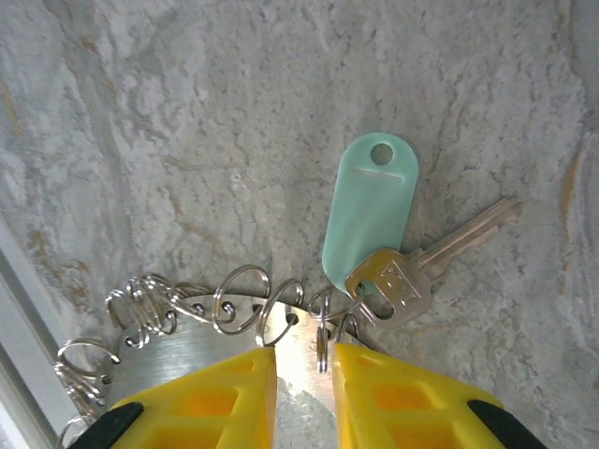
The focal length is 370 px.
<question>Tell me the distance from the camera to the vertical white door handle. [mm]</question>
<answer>I can't spot any vertical white door handle.</answer>
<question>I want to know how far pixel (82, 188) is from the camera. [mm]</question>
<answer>Around 132 millimetres</answer>
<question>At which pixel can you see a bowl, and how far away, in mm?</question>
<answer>I can't see the bowl here.</answer>
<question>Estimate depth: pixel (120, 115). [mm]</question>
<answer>Around 122 millimetres</answer>
